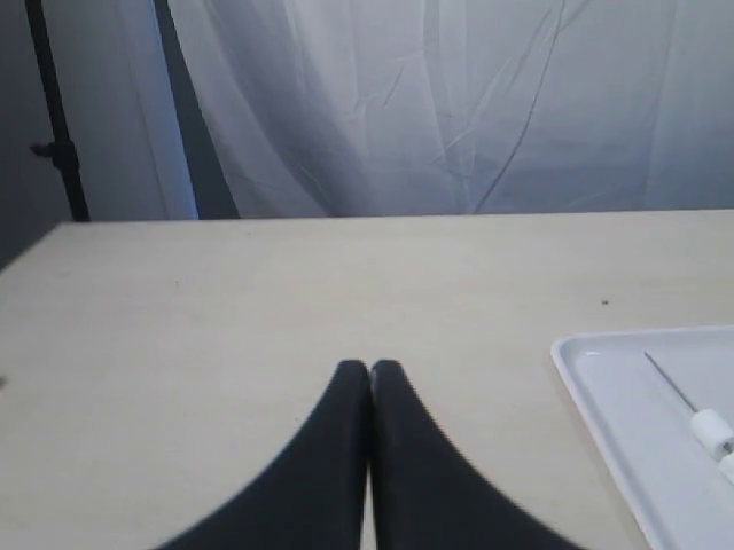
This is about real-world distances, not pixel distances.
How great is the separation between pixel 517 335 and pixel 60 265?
1.569 ft

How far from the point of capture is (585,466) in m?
0.35

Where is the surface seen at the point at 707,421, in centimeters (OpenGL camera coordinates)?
(22.1, -11.1, -36.8)

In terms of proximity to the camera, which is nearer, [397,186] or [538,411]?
[538,411]

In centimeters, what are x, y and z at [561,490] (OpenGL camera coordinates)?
(11.4, -14.1, -33.2)

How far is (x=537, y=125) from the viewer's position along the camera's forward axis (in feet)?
2.47

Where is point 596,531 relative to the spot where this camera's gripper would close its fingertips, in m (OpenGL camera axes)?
(0.124, -0.121, -0.190)

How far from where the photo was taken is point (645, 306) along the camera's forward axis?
0.50 metres

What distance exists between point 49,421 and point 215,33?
1.896 feet

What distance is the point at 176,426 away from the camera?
0.39m

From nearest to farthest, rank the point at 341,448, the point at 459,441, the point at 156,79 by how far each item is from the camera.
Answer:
the point at 341,448 → the point at 459,441 → the point at 156,79

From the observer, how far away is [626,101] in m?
0.73

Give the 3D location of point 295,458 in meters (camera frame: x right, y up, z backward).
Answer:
(-0.010, -0.029, -0.079)

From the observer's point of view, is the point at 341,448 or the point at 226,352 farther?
the point at 226,352

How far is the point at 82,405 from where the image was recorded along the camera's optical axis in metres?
0.42

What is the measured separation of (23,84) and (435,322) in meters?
0.68

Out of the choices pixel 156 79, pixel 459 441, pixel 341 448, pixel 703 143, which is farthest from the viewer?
pixel 156 79

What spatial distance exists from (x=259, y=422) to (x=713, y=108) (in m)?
0.69

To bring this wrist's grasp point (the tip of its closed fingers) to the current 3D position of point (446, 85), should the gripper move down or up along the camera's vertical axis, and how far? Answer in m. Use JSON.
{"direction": "up", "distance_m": 0.243}

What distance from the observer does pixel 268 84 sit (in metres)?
0.80

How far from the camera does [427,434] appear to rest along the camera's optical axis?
0.282 ft

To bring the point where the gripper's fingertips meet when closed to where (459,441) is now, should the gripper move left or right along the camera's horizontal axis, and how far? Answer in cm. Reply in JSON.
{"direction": "right", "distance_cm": 6.0}

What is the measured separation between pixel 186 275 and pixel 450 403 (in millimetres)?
313

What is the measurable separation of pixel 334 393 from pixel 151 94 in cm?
92.6

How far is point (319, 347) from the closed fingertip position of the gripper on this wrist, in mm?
349

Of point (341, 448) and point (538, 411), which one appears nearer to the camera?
point (341, 448)

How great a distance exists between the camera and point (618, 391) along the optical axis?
0.40 meters
